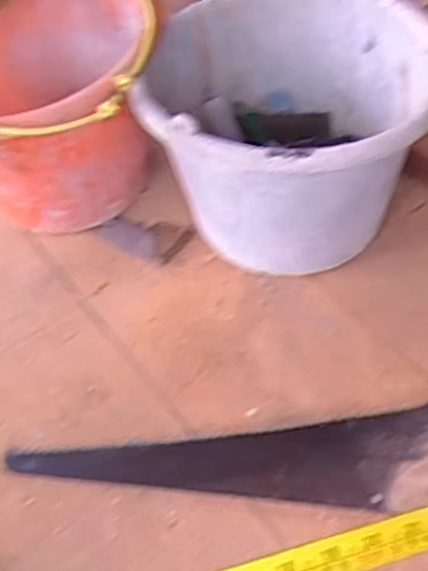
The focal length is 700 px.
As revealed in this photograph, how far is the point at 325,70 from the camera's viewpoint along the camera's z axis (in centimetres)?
72.0

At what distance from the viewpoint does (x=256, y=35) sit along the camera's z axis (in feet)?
2.30

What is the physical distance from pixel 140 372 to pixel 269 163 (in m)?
0.23

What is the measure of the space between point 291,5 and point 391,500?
0.47 m

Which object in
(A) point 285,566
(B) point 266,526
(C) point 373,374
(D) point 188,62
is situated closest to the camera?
(A) point 285,566

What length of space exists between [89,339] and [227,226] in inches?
6.54

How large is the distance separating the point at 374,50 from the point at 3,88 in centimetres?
39.3

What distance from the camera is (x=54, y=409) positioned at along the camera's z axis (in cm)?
61.2

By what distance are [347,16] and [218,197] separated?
0.23 metres

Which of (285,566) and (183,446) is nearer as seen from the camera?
(285,566)

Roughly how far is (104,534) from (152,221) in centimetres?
32.8

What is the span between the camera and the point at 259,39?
0.70 meters

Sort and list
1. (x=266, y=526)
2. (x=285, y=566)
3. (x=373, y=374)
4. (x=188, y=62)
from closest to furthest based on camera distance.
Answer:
(x=285, y=566) < (x=266, y=526) < (x=373, y=374) < (x=188, y=62)

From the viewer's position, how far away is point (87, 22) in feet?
2.41

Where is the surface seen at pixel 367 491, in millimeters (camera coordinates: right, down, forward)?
(118, 158, 533)

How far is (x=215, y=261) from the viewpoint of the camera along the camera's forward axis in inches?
27.68

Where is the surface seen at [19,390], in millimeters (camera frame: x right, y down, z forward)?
(-175, 95, 624)

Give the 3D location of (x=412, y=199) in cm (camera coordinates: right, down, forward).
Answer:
(21.3, -9.2, 74.7)

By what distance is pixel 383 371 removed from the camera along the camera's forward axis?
0.61 metres

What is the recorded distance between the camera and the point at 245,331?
655 millimetres

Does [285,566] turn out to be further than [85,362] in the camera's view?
No

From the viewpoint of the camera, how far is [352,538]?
1.180ft

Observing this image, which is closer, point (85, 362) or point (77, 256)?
point (85, 362)
